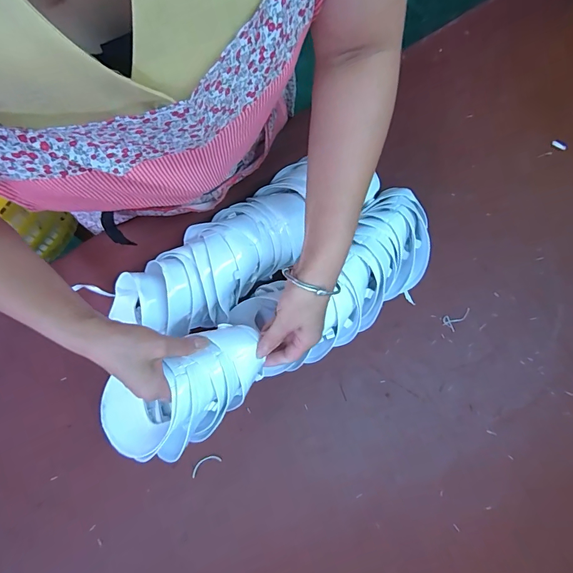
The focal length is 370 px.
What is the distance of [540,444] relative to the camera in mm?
554

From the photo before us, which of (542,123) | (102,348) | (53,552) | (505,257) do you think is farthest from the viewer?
(542,123)

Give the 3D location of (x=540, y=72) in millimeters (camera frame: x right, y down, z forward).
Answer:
(515, -435, 790)

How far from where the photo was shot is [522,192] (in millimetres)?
688

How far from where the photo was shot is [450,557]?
20.34 inches

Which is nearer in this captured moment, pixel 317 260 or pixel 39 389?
pixel 317 260

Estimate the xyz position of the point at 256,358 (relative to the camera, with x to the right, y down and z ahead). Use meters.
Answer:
(-0.037, 0.088, 0.453)

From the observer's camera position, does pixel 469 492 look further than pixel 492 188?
No

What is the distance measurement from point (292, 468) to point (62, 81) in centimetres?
54.4

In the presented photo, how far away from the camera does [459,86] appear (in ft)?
2.494

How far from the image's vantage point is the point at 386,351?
23.37 inches

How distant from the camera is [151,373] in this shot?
387 mm

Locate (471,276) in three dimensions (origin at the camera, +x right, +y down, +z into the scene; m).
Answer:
(0.306, -0.016, 0.633)

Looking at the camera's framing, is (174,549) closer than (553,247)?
Yes

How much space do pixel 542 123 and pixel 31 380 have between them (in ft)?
3.285

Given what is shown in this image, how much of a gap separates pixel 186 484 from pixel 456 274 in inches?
21.25

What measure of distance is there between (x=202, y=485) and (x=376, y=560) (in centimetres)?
26.9

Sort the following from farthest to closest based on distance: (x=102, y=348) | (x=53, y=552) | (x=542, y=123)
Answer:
(x=542, y=123) > (x=53, y=552) > (x=102, y=348)

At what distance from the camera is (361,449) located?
0.551 metres

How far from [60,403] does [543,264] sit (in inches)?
32.23

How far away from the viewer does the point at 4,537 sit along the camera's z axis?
0.494 metres

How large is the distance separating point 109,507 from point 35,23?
58.0 cm

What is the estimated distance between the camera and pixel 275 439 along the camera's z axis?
55.9 centimetres
